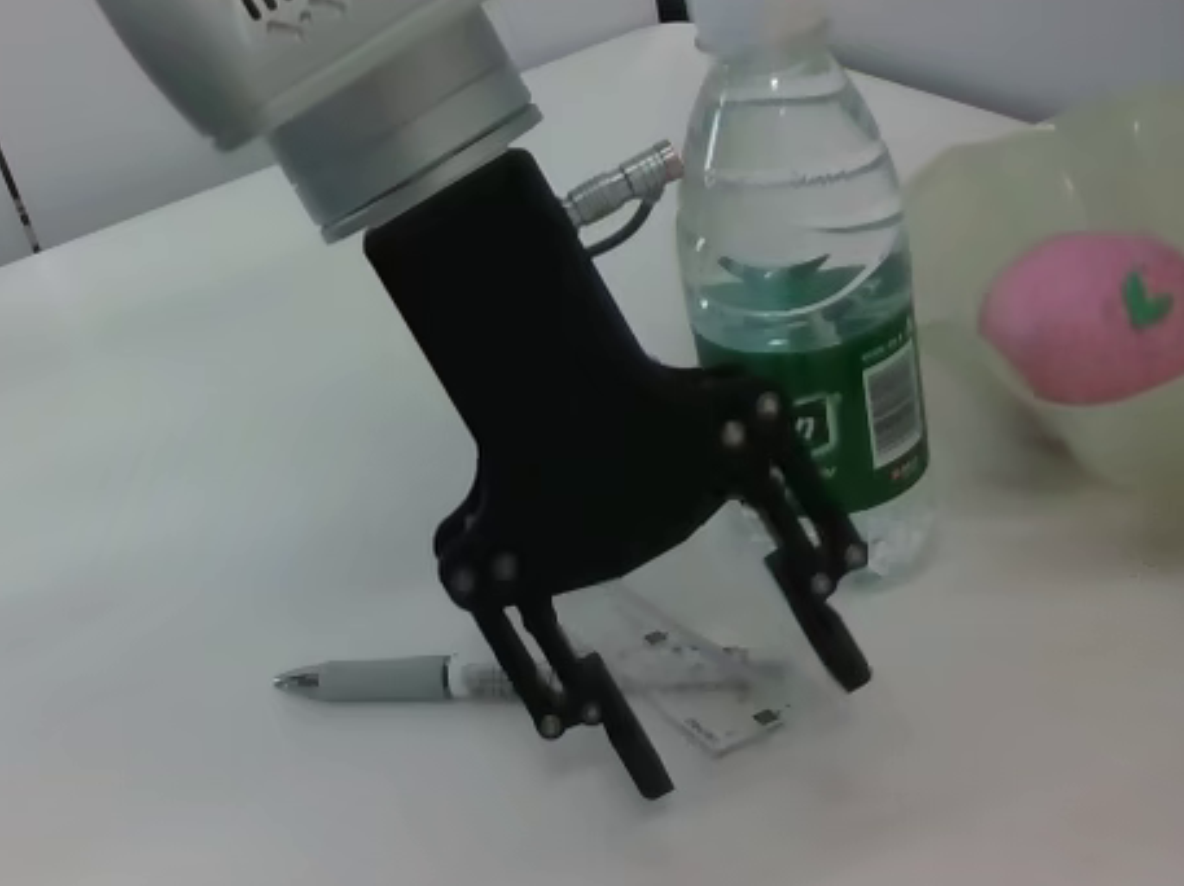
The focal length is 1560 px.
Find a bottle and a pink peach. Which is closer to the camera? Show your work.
Bottle: at (809, 299), depth ≈ 40.5 cm
Pink peach: at (1089, 314), depth ≈ 45.3 cm
Compare the depths: 40.5 < 45.3
Closer to the camera: bottle
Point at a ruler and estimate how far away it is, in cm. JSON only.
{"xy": [708, 677], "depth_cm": 42.7}
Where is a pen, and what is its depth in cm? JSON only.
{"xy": [384, 677], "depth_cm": 45.5}
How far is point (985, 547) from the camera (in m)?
0.45
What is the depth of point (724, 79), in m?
0.40
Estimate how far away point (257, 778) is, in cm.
44.3
